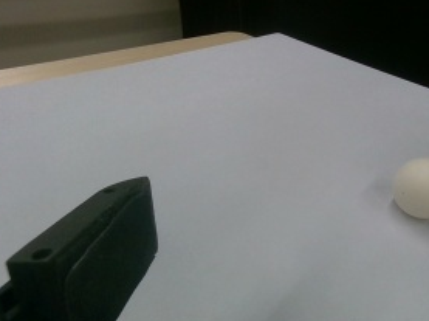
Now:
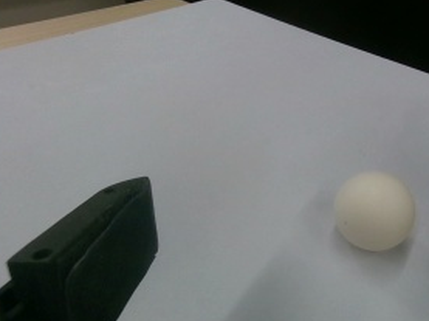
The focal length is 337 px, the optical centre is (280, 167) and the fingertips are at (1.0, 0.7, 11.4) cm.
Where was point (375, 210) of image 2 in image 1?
[427, 183]
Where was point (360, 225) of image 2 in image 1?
[414, 194]
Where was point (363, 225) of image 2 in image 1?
[417, 194]
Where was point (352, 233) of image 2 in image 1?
[406, 203]
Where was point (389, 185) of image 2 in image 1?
out of view
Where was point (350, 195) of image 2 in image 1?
[407, 173]
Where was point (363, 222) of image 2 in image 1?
[417, 192]
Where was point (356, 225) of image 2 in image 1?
[411, 195]
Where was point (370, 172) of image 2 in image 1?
[423, 158]
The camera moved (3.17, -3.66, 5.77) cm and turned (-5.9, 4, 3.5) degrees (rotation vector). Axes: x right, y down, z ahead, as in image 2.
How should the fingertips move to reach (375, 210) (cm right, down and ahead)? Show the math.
Match in image 1: (427, 183)
Lens distortion: small
Corrected for the turn = (427, 183) rotated by (5.9, -4, -3.5) degrees = (400, 140)
Parallax in y = 140 - 210 = -70 px
Pixels from centre = 140 - 167 = -27 px
Depth = (focal length * move down - pixels from centre * move ahead) / parallax = (337 * (-3.66) - (-27) * 5.77) / (-70) = (-1233.42 - (-155.79)) / (-70) = -1077.63 / (-70) = 15.4 cm
Right of the camera = (x - centre x) * depth / focal length = (375 - 280) * 15.4 / 337 = 4.3 cm
Down from the camera = (y - centre y) * depth / focal length = (210 - 167) * 15.4 / 337 = 2.0 cm
From the fingertips = (right, down, depth) - fingertips = (4.3, 2.0, 15.4) - (1.0, 0.7, 11.4) = (3.3, 1.3, 4.0) cm
If I closed now, would that point be between the fingertips? no
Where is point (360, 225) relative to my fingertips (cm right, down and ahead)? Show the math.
Match in image 1: (414, 194)
Lens distortion: small
Corrected for the turn = (414, 194) rotated by (5.9, -4, -3.5) degrees = (388, 152)
Parallax in y = 152 - 225 = -73 px
Pixels from centre = 152 - 167 = -15 px
Depth = (focal length * move down - pixels from centre * move ahead) / parallax = (337 * (-3.66) - (-15) * 5.77) / (-73) = (-1233.42 - (-86.55)) / (-73) = -1146.87 / (-73) = 15.7 cm
Right of the camera = (x - centre x) * depth / focal length = (360 - 280) * 15.7 / 337 = 3.7 cm
Down from the camera = (y - centre y) * depth / focal length = (225 - 167) * 15.7 / 337 = 2.7 cm
From the fingertips = (right, down, depth) - fingertips = (3.7, 2.7, 15.7) - (1.0, 0.7, 11.4) = (2.7, 2.0, 4.3) cm
If I closed now, would that point be between the fingertips? no
